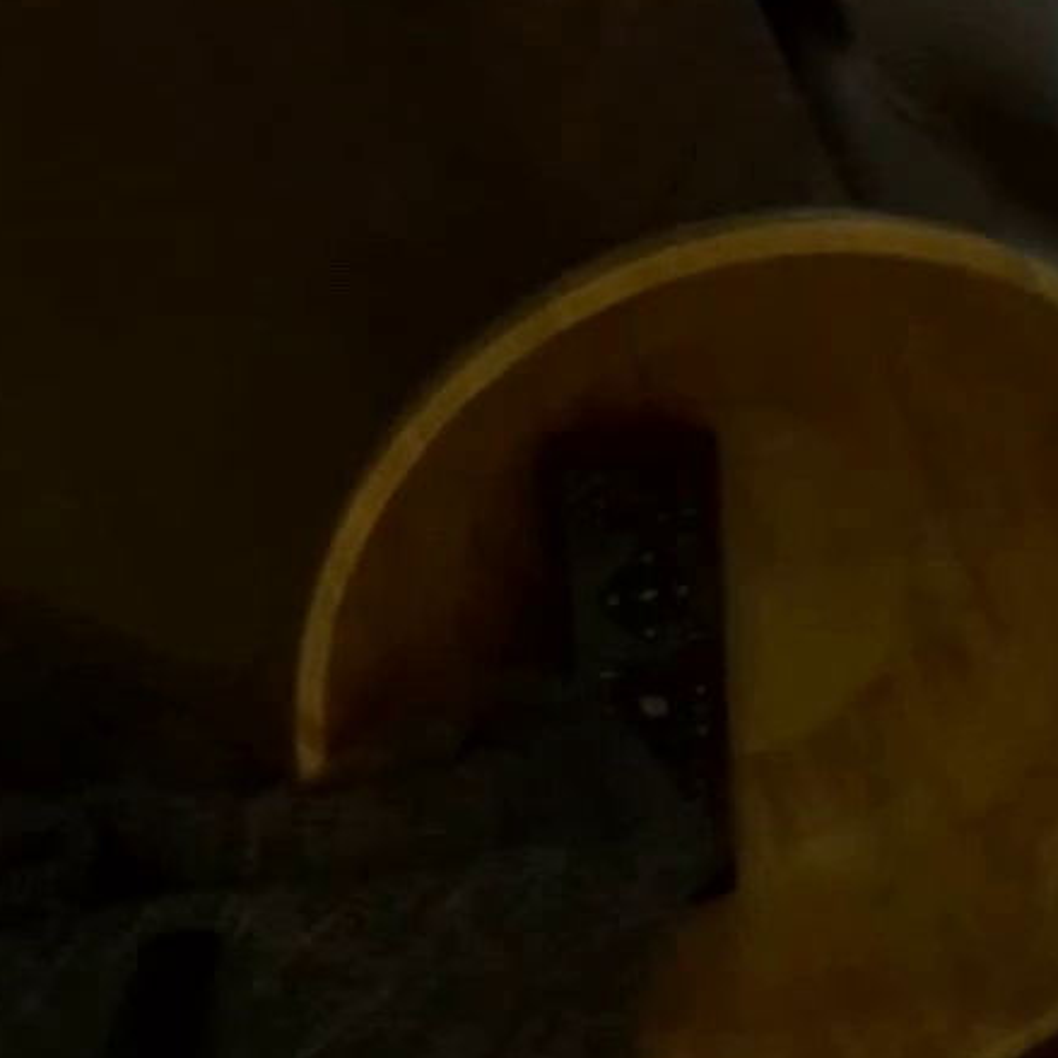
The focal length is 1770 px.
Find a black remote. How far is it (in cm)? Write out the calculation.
Pixel: (630, 466)
Opposite edges: (566, 634), (725, 628)
Size in pixels = √((725 − 566)² + (634 − 628)²) = 159 px
Actual size ≈ 5.3 cm
Distance from the camera = focal length × actual size / size in pixels = 1770 × 5.3 / 159 = 59.0 cm
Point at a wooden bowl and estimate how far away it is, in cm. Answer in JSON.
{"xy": [996, 521], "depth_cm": 57.2}
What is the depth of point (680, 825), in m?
0.527
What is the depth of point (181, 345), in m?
0.570
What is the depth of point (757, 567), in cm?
59.5
